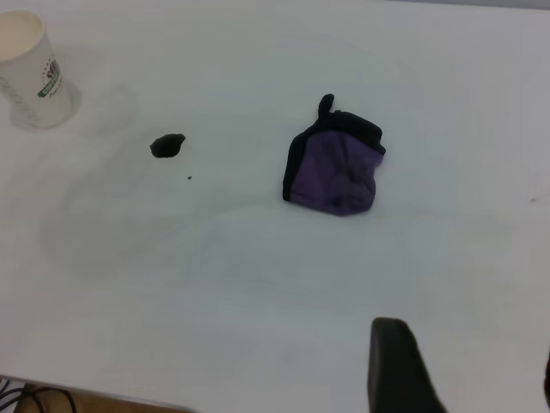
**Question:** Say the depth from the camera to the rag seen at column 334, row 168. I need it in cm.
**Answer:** 56.3cm

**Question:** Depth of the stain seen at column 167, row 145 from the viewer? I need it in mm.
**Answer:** 617mm

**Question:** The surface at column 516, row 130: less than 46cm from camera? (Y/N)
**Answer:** N

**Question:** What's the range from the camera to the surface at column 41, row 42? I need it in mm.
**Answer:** 561mm

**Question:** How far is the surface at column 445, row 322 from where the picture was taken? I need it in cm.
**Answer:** 48.2cm

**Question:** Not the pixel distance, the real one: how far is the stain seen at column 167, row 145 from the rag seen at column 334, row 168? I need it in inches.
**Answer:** 7.9in

